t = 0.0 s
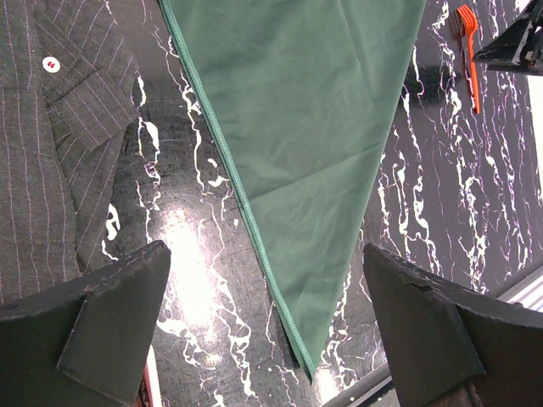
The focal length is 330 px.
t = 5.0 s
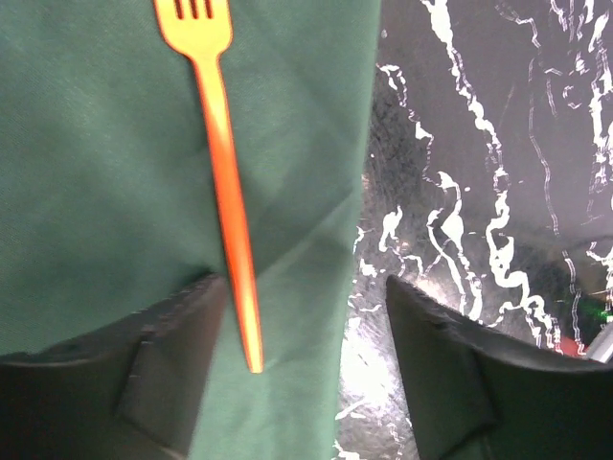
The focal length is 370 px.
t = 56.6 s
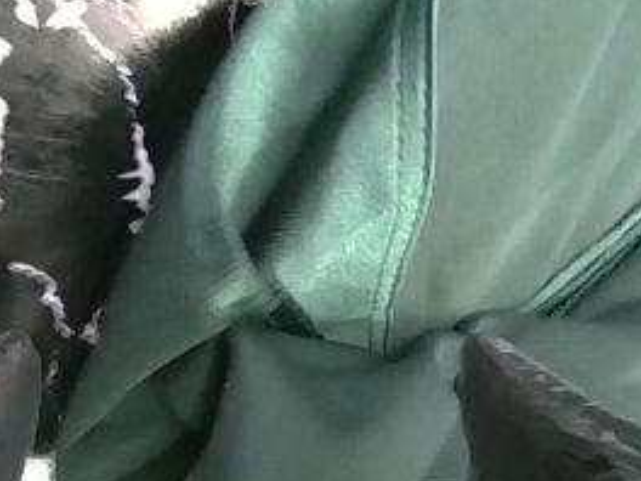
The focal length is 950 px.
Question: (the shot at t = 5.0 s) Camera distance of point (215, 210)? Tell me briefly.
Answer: The z-distance from the camera to point (215, 210) is 0.14 meters.

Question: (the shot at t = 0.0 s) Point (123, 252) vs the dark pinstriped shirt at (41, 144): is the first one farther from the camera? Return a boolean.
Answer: True

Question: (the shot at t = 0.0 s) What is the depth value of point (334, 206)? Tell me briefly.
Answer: The camera sees point (334, 206) at a depth of 0.42 meters.

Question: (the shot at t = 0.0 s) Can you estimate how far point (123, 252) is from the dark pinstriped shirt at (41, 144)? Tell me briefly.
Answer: Measured point to point, the dark pinstriped shirt at (41, 144) and point (123, 252) are 0.11 meters apart.

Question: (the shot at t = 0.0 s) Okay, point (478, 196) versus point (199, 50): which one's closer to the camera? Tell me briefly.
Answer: For point (478, 196) versus point (199, 50), closer to the camera is point (199, 50).

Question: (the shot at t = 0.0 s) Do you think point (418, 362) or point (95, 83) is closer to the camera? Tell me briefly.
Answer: Of point (95, 83) and point (418, 362), the one nearer the lens is point (418, 362).

